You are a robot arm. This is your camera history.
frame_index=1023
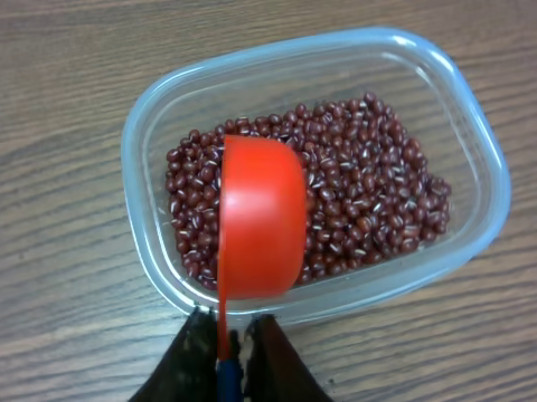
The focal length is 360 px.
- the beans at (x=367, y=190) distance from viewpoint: 184 millimetres
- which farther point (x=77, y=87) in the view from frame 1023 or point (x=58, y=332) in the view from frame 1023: point (x=77, y=87) in the view from frame 1023
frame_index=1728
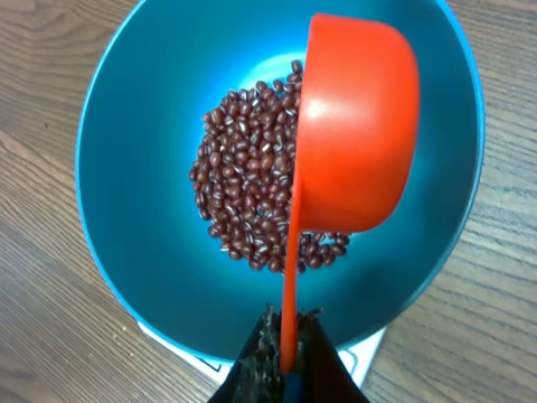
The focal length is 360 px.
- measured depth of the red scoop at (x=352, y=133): 90 millimetres
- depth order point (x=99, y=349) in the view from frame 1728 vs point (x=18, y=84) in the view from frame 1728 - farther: point (x=18, y=84) in the view from frame 1728
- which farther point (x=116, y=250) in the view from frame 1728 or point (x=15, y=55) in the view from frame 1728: point (x=15, y=55) in the view from frame 1728
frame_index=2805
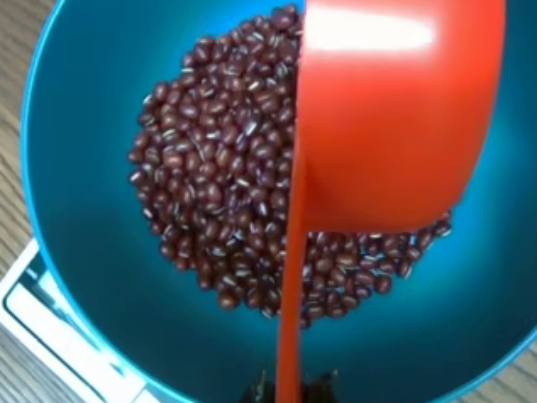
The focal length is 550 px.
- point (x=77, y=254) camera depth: 165 millimetres
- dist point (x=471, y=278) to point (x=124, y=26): 144 millimetres
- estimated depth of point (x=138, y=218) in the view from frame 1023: 139 millimetres
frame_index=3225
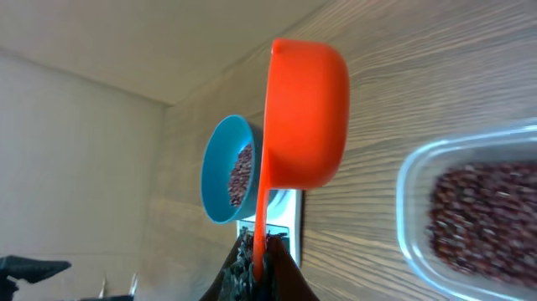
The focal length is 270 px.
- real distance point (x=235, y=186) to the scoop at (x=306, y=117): 381 millimetres
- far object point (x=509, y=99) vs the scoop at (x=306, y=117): point (x=509, y=99)
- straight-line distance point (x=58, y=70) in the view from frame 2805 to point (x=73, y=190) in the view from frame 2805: 36 millimetres
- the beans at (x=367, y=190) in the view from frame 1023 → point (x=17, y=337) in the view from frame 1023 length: 202 millimetres
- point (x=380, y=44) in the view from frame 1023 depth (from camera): 175 millimetres
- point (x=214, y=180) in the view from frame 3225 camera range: 487 millimetres
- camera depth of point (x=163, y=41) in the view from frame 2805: 203 millimetres
